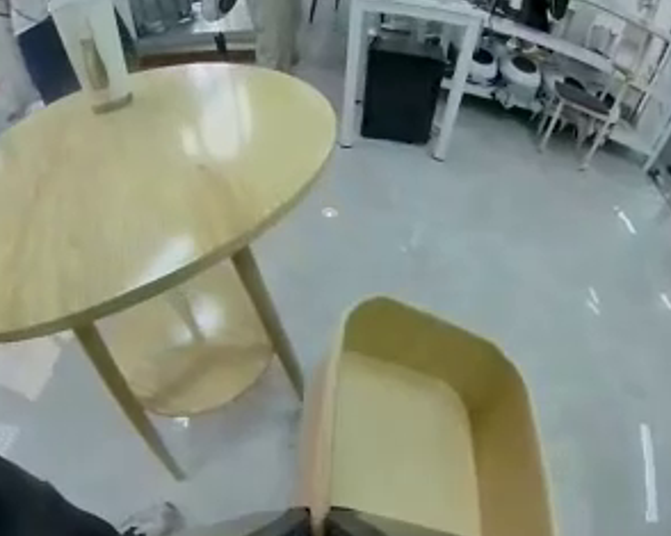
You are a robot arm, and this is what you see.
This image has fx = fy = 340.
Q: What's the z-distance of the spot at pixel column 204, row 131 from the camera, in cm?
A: That's 41.0 centimetres.
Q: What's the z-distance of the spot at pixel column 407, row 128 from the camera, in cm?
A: That's 192.2 centimetres.
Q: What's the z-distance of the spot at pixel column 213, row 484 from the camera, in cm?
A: That's 74.3 centimetres.
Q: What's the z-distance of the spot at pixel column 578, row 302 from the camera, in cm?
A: That's 126.0 centimetres.
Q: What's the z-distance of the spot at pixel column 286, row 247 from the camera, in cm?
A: That's 133.9 centimetres.
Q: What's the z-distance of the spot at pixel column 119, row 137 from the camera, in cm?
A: That's 40.7 centimetres.
